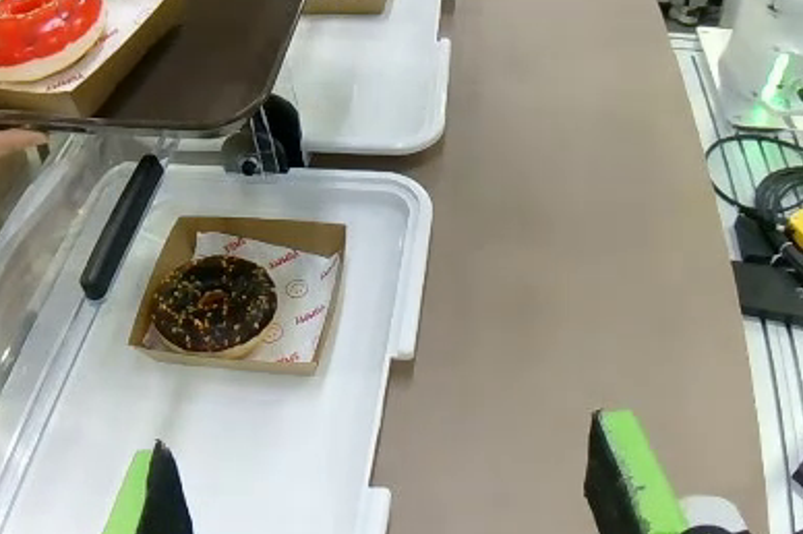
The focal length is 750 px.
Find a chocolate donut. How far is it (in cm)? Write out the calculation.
Location: (216, 305)
Endpoints: (154, 298), (273, 312)
Size in pixels = sqrt((273 - 154)^2 + (312 - 298)^2) = 120 px
Physical size: about 9.0 cm
Distance from the camera = focal length * physical size / size in pixels = 750 * 9.0 / 120 = 56.2 cm
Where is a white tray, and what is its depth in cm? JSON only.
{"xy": [367, 77], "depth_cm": 75.2}
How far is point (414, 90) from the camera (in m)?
0.729
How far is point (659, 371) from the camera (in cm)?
49.8
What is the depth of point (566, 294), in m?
0.554
